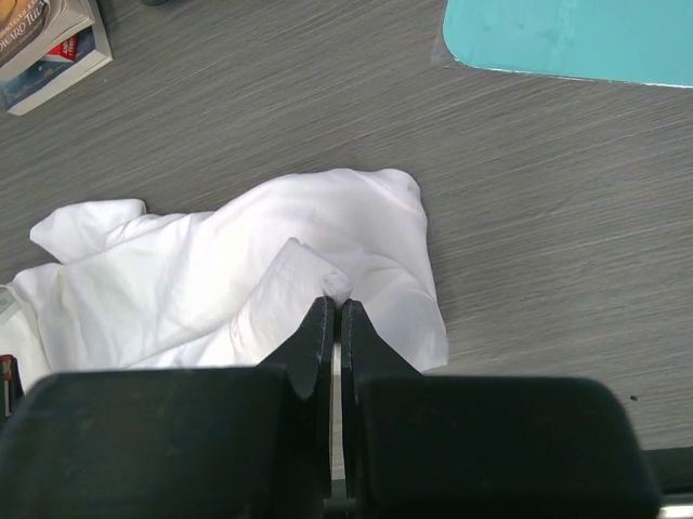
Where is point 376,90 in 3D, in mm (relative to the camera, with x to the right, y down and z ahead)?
(24, -142, 356)

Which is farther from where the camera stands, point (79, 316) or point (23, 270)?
point (23, 270)

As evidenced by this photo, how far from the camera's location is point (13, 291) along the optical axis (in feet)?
1.549

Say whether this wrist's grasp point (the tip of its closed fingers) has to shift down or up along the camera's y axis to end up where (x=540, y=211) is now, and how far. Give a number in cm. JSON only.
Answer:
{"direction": "up", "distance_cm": 5.4}

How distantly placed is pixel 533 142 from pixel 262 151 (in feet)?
0.753

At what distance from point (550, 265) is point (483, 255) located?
49 millimetres

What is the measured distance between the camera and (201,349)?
14.20 inches

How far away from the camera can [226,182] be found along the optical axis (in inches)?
15.74

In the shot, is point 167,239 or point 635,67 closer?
point 635,67

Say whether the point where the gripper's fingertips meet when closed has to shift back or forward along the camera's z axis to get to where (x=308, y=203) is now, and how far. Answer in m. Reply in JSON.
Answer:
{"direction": "forward", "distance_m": 0.169}

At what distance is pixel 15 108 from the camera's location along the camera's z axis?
1.531 ft

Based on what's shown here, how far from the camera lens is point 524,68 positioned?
320 mm

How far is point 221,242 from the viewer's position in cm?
34.9

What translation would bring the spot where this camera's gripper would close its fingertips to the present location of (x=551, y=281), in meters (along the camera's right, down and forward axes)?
(0.155, -0.001, 0.167)

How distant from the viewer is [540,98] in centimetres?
31.7

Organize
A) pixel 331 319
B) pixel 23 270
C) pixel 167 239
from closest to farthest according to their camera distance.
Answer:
pixel 331 319 → pixel 167 239 → pixel 23 270

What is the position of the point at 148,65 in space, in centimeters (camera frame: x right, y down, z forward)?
(-20.3, -19.7, 42.7)

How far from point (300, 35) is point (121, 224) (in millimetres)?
247

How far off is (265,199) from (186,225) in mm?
87

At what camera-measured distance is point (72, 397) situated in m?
0.034

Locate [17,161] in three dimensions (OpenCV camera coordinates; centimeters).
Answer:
(-38.2, -11.3, 48.4)

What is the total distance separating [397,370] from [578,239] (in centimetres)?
27.8

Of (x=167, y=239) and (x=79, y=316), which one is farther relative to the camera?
(x=79, y=316)

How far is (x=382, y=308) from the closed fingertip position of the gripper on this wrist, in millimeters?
101

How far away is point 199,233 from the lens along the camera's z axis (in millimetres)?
354

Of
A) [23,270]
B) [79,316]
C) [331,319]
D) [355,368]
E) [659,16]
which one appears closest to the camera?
[355,368]

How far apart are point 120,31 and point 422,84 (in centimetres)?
32.7
